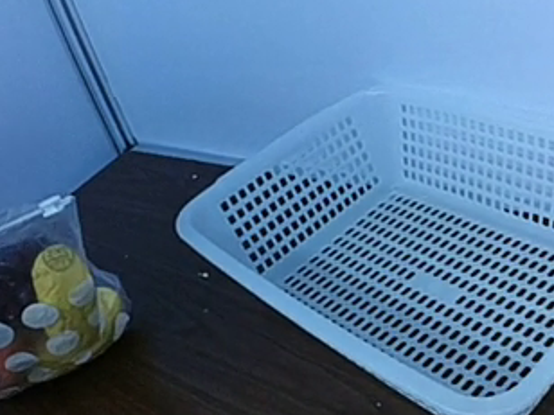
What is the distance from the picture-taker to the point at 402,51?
0.56 metres

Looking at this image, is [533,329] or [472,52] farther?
[472,52]

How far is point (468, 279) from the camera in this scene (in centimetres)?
49.0

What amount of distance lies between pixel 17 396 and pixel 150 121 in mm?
492

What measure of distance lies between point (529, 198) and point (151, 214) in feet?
1.50

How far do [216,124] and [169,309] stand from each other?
31.4 centimetres

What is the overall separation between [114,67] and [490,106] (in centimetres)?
59.4

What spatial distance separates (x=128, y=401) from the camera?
1.657 feet

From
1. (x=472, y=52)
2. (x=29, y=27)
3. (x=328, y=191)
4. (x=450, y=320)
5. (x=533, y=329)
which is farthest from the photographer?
(x=29, y=27)

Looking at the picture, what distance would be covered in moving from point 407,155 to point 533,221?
154mm

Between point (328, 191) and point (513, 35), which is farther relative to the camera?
point (328, 191)

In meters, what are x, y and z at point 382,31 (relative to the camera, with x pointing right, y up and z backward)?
(0.100, 0.169, -0.564)

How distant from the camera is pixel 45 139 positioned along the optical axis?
90.3 centimetres

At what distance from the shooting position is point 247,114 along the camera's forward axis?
76.7cm

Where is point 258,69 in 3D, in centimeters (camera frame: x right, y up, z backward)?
(-2.3, 16.2, -70.5)

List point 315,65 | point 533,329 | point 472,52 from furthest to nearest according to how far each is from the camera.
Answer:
1. point 315,65
2. point 472,52
3. point 533,329

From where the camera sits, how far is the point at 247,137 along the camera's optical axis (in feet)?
2.60

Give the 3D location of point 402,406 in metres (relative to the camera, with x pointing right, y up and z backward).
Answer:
(0.088, -0.144, -0.418)

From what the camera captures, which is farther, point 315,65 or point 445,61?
point 315,65

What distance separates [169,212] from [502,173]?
15.95 inches

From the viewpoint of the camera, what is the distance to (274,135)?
75.6cm

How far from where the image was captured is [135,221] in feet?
2.48

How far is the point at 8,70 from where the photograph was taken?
83.7 centimetres
